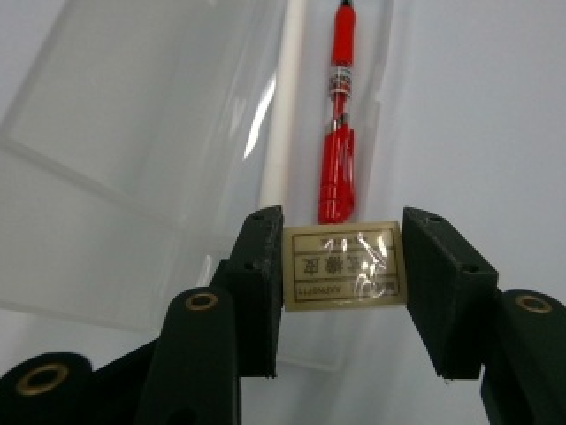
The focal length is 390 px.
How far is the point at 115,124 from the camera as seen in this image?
0.703ft

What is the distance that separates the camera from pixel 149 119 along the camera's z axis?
0.697 ft

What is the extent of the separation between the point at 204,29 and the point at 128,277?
0.487 ft

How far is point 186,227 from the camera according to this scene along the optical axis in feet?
0.613

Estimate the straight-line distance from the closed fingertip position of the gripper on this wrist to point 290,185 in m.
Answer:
0.078

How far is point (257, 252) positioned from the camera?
0.081 m

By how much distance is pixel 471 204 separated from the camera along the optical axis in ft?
0.560

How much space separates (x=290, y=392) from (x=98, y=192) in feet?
0.444

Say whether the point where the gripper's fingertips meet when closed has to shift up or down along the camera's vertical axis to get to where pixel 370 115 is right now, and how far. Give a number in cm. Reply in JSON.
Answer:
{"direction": "up", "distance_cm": 5.7}

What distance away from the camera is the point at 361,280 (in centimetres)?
9.4

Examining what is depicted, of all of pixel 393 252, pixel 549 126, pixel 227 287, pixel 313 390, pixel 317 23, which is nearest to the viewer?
pixel 227 287

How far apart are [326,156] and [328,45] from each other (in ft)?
0.255

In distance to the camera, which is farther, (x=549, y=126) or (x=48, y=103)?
(x=48, y=103)

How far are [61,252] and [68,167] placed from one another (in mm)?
47

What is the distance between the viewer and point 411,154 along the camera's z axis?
0.184m

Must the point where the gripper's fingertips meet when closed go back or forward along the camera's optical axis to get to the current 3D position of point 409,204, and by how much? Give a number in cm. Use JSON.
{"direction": "forward", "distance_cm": 6.3}

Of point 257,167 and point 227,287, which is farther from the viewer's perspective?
point 257,167

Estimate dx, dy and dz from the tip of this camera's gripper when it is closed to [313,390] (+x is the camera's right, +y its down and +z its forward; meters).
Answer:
(-0.005, 0.064, 0.041)

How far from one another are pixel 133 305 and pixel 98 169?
0.076 meters

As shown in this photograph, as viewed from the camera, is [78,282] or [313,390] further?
[78,282]

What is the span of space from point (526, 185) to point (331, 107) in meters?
0.099

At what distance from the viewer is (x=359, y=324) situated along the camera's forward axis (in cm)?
16.0

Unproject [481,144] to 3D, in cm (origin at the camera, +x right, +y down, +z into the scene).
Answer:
(9.7, -3.3, 18.0)

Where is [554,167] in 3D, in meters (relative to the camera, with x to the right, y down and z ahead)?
(0.128, -0.021, 0.171)

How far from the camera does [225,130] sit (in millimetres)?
203

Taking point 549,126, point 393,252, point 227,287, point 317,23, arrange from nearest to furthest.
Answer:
point 227,287 → point 393,252 → point 549,126 → point 317,23

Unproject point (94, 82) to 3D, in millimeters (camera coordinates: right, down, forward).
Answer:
(-107, -75, 227)
